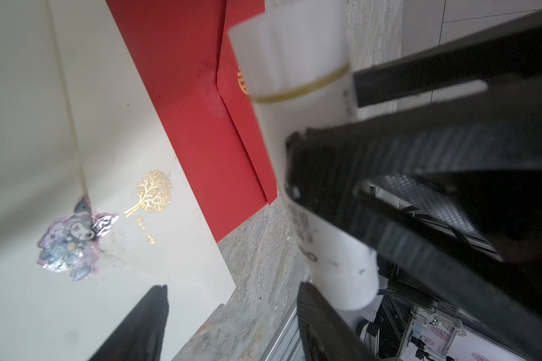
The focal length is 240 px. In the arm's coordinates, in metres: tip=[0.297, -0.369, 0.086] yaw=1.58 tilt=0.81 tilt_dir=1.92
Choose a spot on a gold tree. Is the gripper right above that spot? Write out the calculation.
Gold tree: at (154, 187)
Where the gripper would land: (148, 231)
Offset right in the image ≈ 0.005 m
Offset up in the image ≈ 0.025 m
Image right, in the arm's axes = (cos(yaw), sin(yaw)) = (cos(1.58), sin(1.58)) = (-0.009, 1.000)
Image up, in the arm's axes = (-sin(yaw), cos(yaw)) = (-1.000, -0.009)
Move = offset right × image right + offset up × image up = 0.005 × (-0.009, 1.000) + 0.025 × (-1.000, -0.009) = (-0.025, 0.005) m
New position = tip + move = (0.297, -0.369) + (-0.025, 0.005) = (0.272, -0.364) m
Length of the move = √((-0.025)² + 0.005²) = 0.025 m
Lined up (within 0.02 m)? 0.025 ≥ 0.02, so no
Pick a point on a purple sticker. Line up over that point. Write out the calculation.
Purple sticker: at (70, 241)
Where the gripper would land: (148, 231)
Offset right in the image ≈ -0.038 m
Offset up in the image ≈ 0.009 m (measured parallel to the ground, though from here the point appears below the landing spot)
Image right, in the arm's axes = (cos(yaw), sin(yaw)) = (cos(1.58), sin(1.58)) = (-0.009, 1.000)
Image up, in the arm's axes = (-sin(yaw), cos(yaw)) = (-1.000, -0.009)
Move = offset right × image right + offset up × image up = -0.038 × (-0.009, 1.000) + 0.009 × (-1.000, -0.009) = (-0.009, -0.038) m
New position = tip + move = (0.297, -0.369) + (-0.009, -0.038) = (0.288, -0.407) m
Length of the move = √((-0.009)² + (-0.038)²) = 0.039 m
Lined up before moving (within 0.02 m)? 0.039 ≥ 0.02, so no
